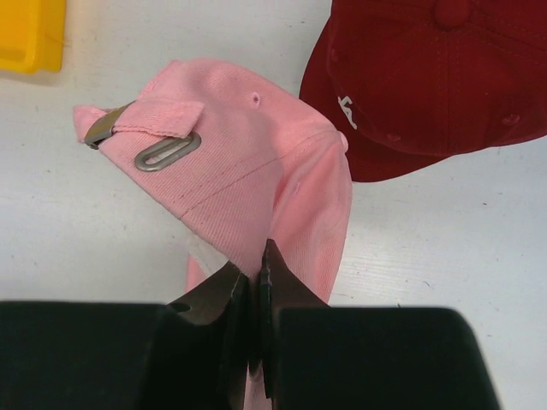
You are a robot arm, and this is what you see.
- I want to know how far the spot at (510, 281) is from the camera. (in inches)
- 16.6 inches
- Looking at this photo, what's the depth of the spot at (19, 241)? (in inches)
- 18.2 inches
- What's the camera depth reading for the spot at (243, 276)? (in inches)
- 3.9 inches
